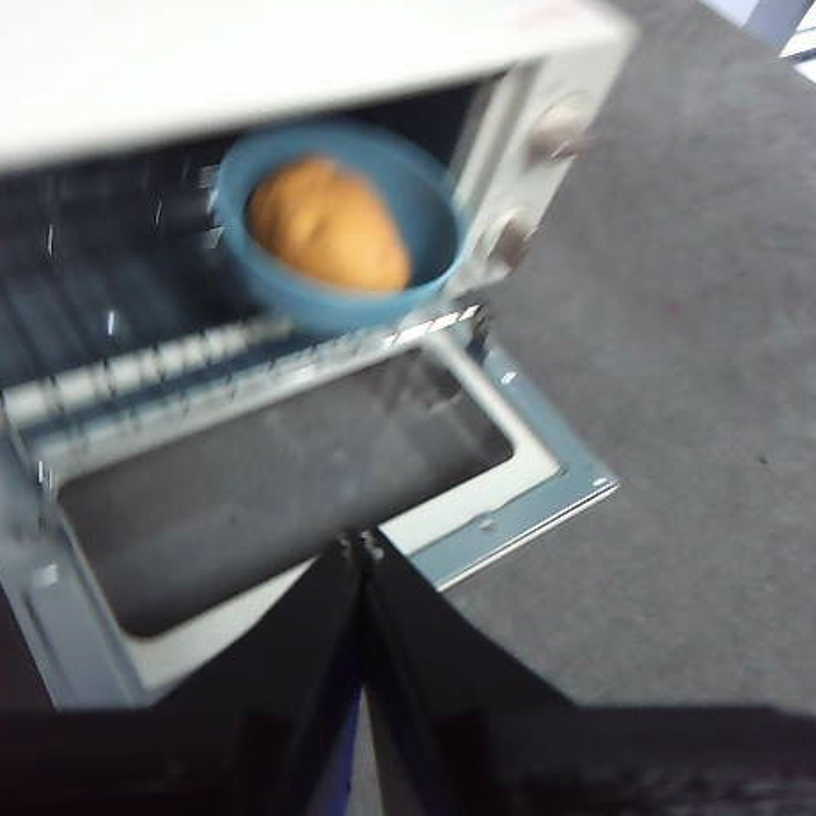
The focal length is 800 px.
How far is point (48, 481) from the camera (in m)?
0.389
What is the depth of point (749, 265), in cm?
66.8
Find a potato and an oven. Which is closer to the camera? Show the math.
Potato: at (318, 213), depth: about 38.0 cm
Oven: at (156, 444), depth: about 43.6 cm
Depths: 38.0 < 43.6
Closer: potato
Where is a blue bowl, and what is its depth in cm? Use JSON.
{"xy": [408, 178], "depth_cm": 42.4}
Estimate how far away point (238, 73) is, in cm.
30.9
